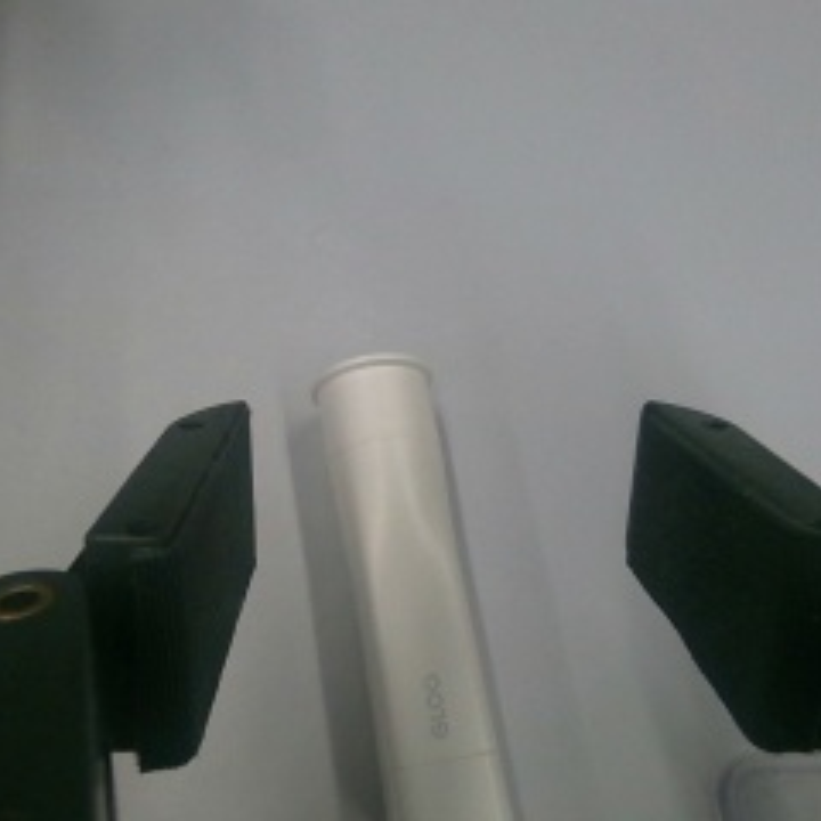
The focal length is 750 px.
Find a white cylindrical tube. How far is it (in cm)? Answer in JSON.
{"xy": [439, 750], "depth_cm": 12.6}
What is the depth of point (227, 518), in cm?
8.6
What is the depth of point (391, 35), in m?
0.24
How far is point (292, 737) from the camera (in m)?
0.14
